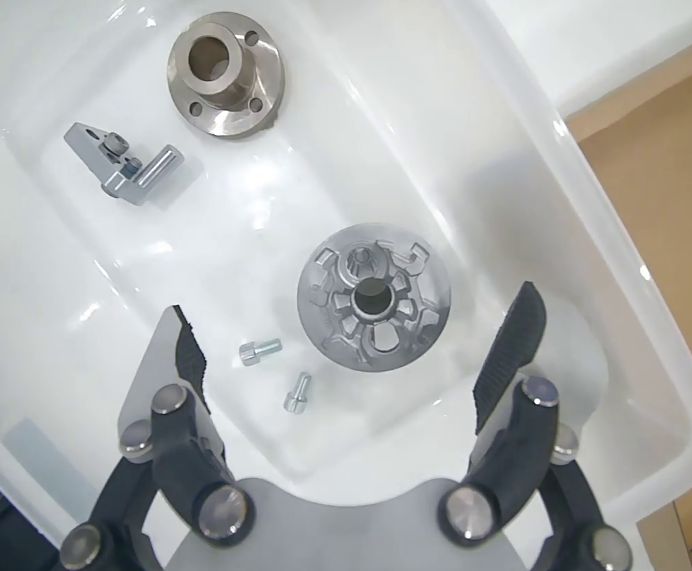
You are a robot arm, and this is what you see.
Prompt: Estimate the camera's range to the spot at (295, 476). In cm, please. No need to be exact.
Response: 21

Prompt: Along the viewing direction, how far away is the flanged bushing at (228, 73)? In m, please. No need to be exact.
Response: 0.14

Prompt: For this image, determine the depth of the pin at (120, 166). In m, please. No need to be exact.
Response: 0.16

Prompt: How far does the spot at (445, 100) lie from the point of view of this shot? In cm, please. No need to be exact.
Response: 16

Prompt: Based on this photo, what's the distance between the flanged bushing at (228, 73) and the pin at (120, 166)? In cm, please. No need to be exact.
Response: 7

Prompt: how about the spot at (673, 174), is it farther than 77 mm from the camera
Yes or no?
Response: yes

